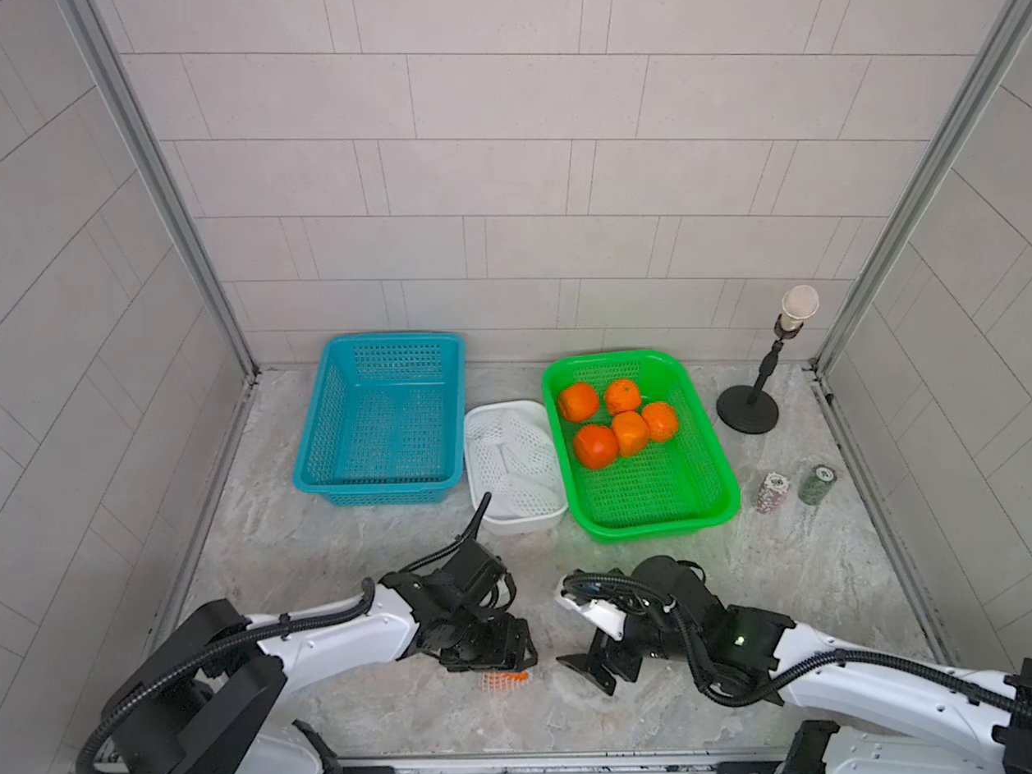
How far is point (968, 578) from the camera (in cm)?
88.2
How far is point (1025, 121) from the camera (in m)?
0.779
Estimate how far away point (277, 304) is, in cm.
114.4
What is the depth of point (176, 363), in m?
1.000
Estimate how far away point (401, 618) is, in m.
0.591
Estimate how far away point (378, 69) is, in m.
0.840
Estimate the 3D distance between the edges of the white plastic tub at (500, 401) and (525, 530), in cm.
23.6
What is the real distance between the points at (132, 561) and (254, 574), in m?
0.170
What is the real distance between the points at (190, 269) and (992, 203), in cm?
123.6
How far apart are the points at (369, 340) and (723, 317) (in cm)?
68.3
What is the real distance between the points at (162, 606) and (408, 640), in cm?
56.5
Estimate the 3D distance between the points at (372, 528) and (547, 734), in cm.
40.5
